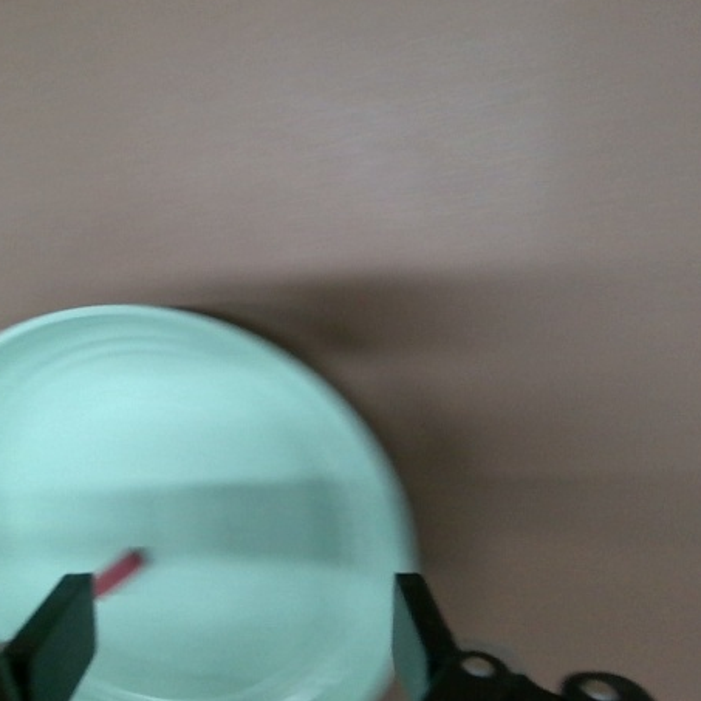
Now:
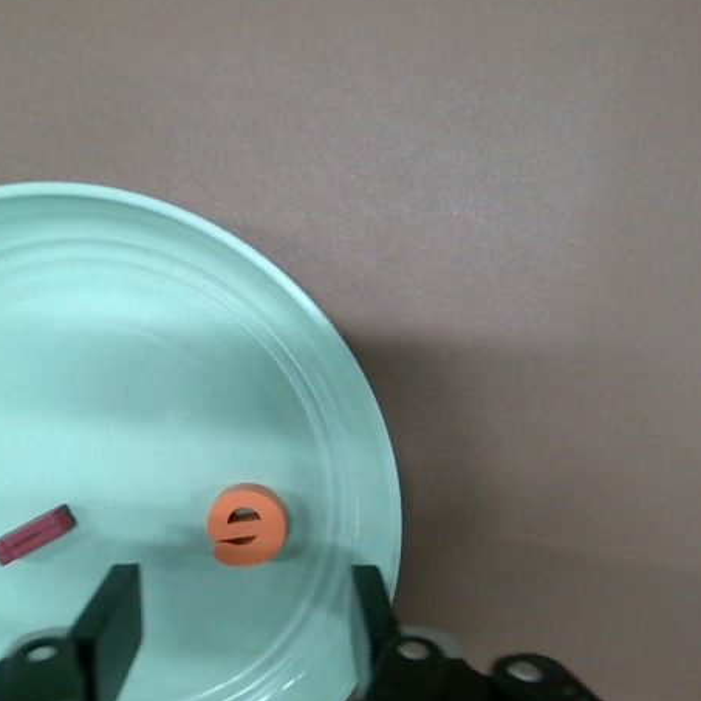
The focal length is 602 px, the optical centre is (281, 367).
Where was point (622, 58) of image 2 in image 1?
[553, 107]
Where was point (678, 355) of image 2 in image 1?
[641, 356]
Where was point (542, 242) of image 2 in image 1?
[505, 277]
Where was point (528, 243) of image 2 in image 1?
[493, 281]
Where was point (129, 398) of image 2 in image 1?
[176, 456]
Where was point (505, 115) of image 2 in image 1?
[456, 174]
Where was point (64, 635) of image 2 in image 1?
on the gripper
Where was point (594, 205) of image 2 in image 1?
[547, 239]
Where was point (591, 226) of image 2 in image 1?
[547, 258]
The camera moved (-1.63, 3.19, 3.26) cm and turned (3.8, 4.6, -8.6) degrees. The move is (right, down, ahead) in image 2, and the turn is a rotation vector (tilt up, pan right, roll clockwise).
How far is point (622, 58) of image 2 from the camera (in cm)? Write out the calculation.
Match in image 1: (553, 107)
Lens distortion: small
With the camera's turn undone = (553, 107) rotated by (-3.8, -4.6, 8.6) degrees = (522, 198)
Disparity in y = 198 − 58 = 140 px
Pixels from centre = 198 − 367 = -169 px
Depth = (focal length × move down − pixels from centre × move ahead) ÷ disparity = (602 × 3.19 − (-169) × 3.26) ÷ 140 = (1920.38 − (-550.94)) ÷ 140 = 2471.32 ÷ 140 = 17.7 cm
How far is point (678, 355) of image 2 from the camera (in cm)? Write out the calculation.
Match in image 1: (641, 356)
Lens distortion: small
With the camera's turn undone = (641, 356) rotated by (-3.8, -4.6, 8.6) degrees = (574, 444)
Disparity in x = 574 − 678 = -104 px
Pixels from centre = 574 − 281 = 293 px
Depth = (focal length × move right − pixels from centre × move ahead) ÷ disparity = (602 × (-1.63) − 293 × 3.26) ÷ (-104) = (-981.26 − 955.18) ÷ (-104) = -1936.44 ÷ (-104) = 18.6 cm
